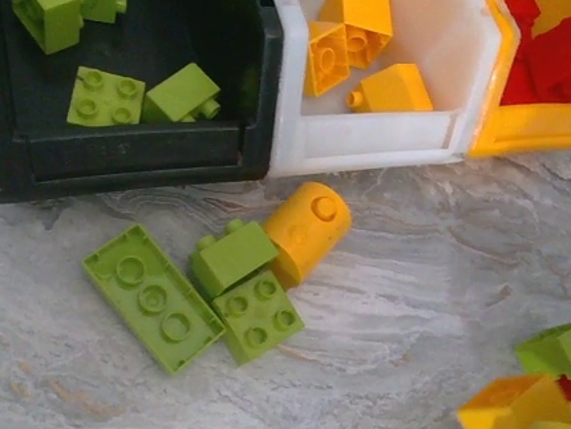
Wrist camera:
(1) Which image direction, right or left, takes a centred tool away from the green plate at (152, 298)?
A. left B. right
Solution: B.
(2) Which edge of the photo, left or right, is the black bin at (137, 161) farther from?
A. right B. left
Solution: A.
